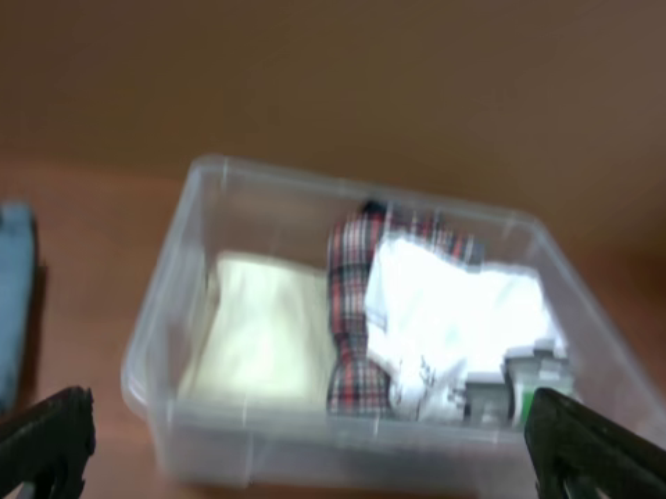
- shallower of the container at 176,279 and the spot at pixel 311,68: the container at 176,279
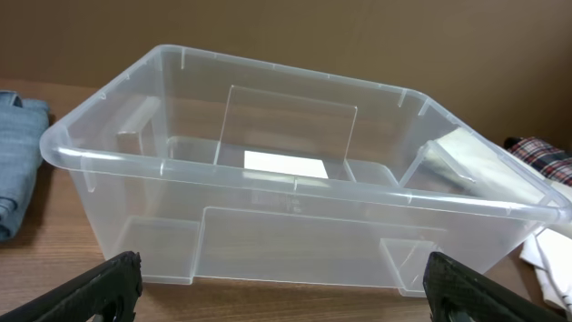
- shallower of the spot at pixel 359,301 and the container at 293,207: the container at 293,207
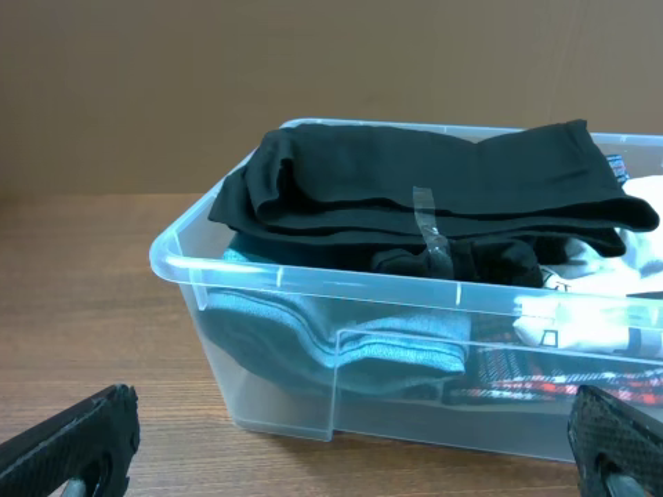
- shallower of the container at 192,262 and the spot at pixel 470,98: the container at 192,262
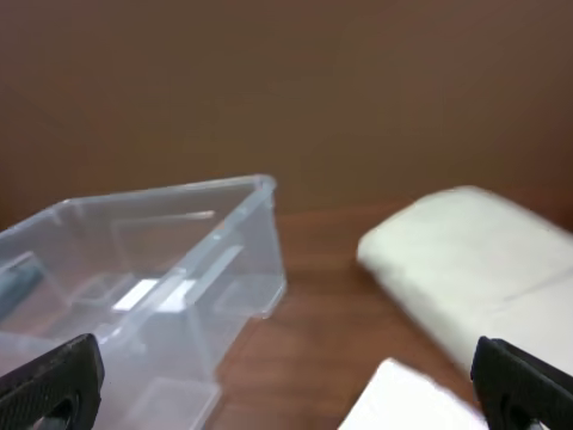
- shallower of the spot at pixel 553,307 and the container at 98,298: the spot at pixel 553,307
